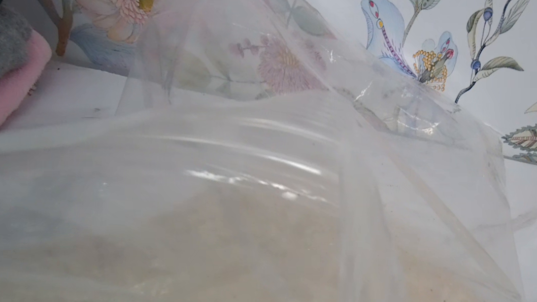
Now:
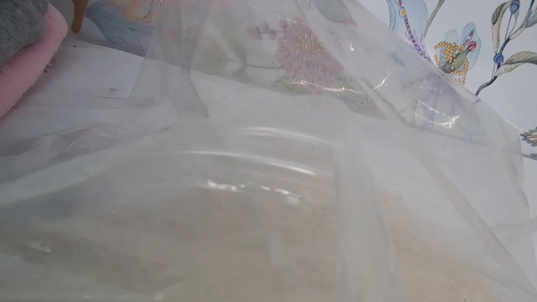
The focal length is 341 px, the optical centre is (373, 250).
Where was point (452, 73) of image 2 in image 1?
[431, 80]
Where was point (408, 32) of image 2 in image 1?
[386, 42]
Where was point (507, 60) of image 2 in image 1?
[484, 66]
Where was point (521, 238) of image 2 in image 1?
[504, 238]
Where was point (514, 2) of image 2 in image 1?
[487, 10]
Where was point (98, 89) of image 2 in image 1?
[82, 110]
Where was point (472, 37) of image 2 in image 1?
[449, 45]
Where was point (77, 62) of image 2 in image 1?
[61, 84]
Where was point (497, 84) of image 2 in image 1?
[476, 89]
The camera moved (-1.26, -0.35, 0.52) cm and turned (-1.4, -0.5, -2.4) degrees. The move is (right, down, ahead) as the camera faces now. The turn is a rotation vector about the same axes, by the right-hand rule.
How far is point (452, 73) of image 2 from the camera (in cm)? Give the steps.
Same point in image 1: (431, 80)
Lens distortion: small, but non-square pixels can throw off triangulation
Depth ≈ 46.7 cm
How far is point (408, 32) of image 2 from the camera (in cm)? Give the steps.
Same point in image 1: (386, 42)
Lens distortion: small, but non-square pixels can throw off triangulation
Depth ≈ 43.3 cm
